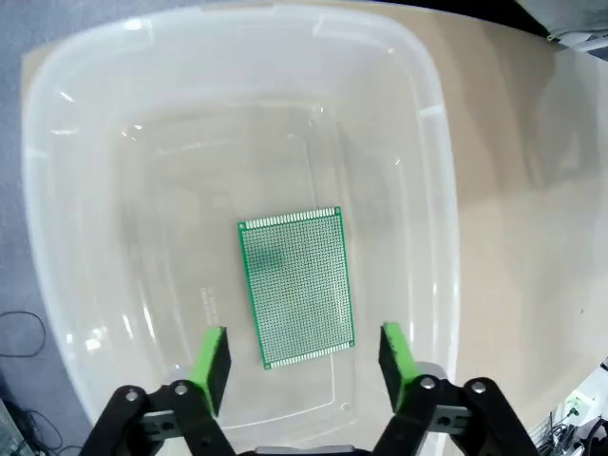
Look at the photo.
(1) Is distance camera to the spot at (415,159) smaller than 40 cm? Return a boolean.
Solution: true
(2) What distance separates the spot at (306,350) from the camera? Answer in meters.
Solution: 0.267 m
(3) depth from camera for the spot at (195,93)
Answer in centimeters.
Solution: 21.1 cm
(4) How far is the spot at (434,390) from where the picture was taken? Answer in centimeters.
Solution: 9.8 cm
